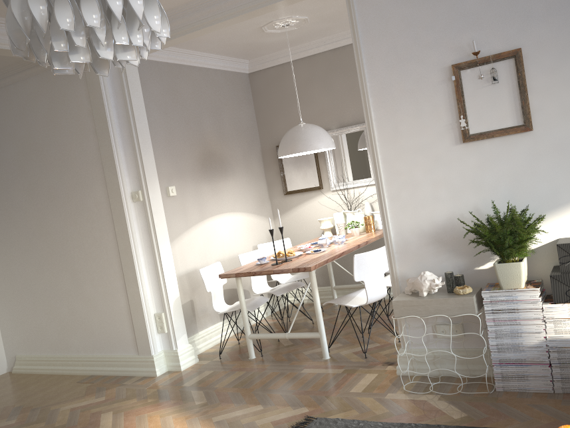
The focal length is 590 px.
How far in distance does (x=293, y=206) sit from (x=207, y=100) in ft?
5.03

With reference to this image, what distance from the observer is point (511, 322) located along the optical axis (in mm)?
3304

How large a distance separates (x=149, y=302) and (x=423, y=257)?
2360 mm

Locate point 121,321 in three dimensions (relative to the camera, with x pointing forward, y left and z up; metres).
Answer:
(5.00, 1.39, -0.91)

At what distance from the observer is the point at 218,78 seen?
617 centimetres

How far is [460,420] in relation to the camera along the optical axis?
10.2ft

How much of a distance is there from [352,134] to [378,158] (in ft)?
7.85

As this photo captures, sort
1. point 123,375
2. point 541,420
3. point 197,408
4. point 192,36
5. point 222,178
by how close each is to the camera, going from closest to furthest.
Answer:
point 541,420, point 197,408, point 192,36, point 123,375, point 222,178

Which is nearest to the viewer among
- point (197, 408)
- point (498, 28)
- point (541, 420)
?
point (541, 420)

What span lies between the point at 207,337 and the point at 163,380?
81cm

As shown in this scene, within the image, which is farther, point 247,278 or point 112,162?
point 247,278

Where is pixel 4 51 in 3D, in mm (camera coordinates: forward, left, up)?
(4086, 1940, 1121)

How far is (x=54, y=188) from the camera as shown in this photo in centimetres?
519

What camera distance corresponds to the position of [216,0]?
421cm

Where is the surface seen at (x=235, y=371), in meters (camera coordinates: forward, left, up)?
(4.61, 0.39, -1.24)

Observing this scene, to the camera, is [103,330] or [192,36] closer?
[192,36]

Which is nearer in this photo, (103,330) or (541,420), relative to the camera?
(541,420)

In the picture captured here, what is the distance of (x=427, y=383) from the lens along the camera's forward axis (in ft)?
12.0

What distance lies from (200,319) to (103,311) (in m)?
0.88

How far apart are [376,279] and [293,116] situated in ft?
8.58

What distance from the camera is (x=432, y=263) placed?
3.75 metres

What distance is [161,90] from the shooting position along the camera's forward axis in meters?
5.37

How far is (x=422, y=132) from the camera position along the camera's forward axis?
12.0 feet
